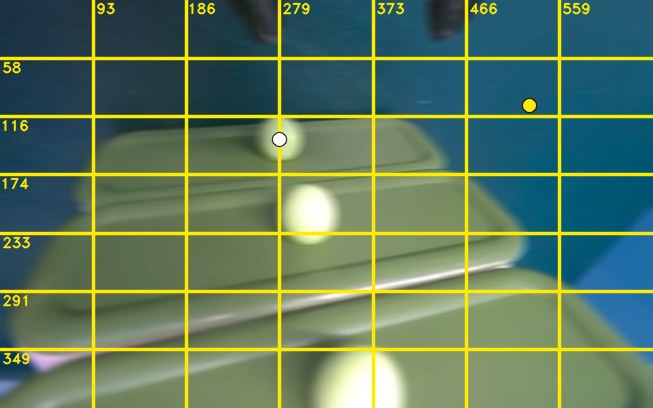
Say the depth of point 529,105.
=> That's 0.281 meters.
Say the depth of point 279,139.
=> It's roughly 0.189 meters from the lens.
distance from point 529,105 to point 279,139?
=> I get 0.225 meters.
